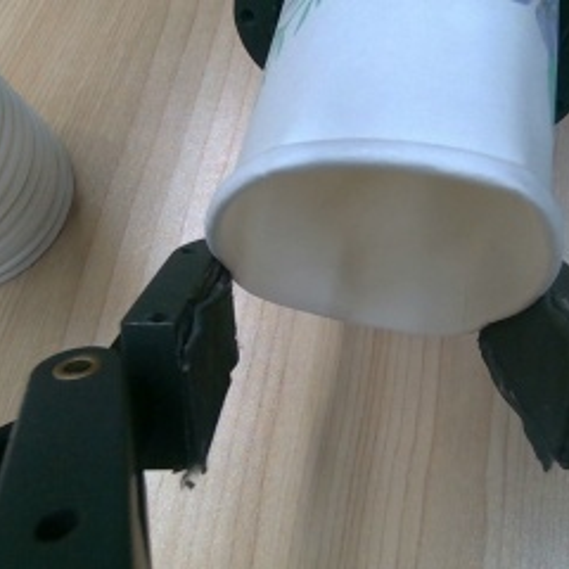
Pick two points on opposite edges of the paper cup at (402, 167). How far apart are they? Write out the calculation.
Physical span ≈ 4.4 cm
Edge pixels: (238, 167), (551, 167)
Span in pixels = 551 - 238 = 313 px
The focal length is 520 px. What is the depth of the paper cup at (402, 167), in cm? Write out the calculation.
Depth = focal length × physical span / span in pixels = 520 × 4.4 / 313 = 7.3 cm
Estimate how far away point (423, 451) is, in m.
0.157
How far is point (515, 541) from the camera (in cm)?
14.9
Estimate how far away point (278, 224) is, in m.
0.080
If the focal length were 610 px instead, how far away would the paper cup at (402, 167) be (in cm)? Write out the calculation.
Depth = focal length × physical span / span in pixels = 610 × 4.4 / 313 = 8.6 cm
